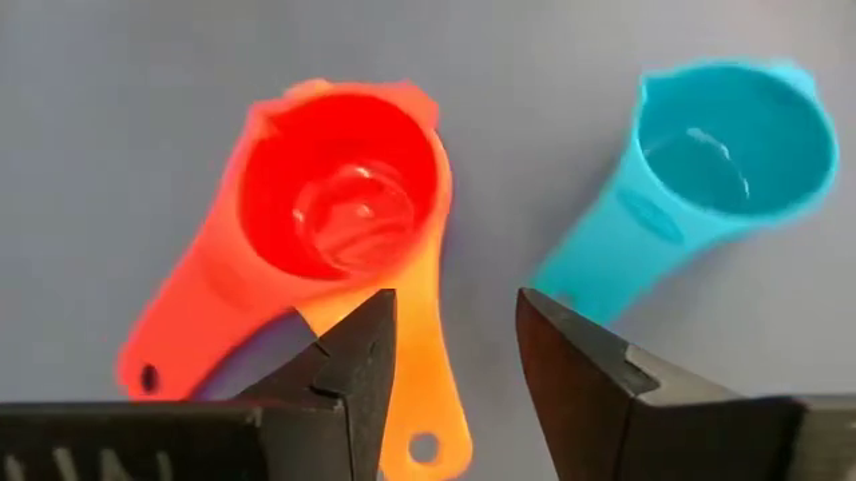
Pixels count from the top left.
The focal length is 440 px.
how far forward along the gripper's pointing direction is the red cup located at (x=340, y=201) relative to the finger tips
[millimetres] 75 millimetres
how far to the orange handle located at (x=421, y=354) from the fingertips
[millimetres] 26 millimetres
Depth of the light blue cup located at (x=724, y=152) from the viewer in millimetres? 184 millimetres
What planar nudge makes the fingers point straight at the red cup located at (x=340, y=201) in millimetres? 45 millimetres to the left; 10 millimetres up
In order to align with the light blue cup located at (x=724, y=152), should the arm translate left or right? Right
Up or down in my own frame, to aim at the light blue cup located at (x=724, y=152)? Up
